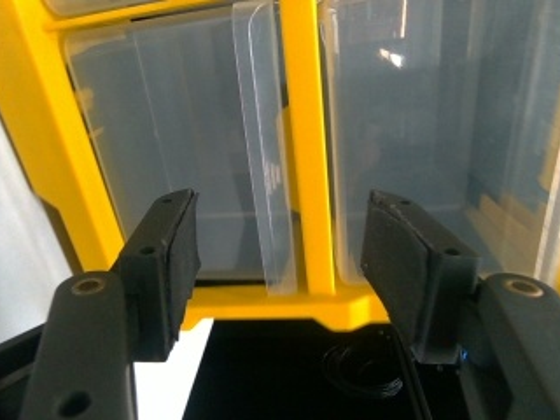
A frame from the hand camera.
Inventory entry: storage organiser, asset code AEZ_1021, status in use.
Range to the spot seen at x=308, y=147 in mm? A rough figure will do.
Answer:
139
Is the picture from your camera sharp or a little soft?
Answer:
The picture is a little soft, with fine details slightly blurred.
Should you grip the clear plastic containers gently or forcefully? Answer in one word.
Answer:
Gently
What's the depth of the spot at pixel x=485, y=375 in this frame in mm? A rough figure will do.
Answer:
71
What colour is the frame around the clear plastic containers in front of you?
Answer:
Bright yellow
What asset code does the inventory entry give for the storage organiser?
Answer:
The asset code given for the storage organiser is AEZ_1021.
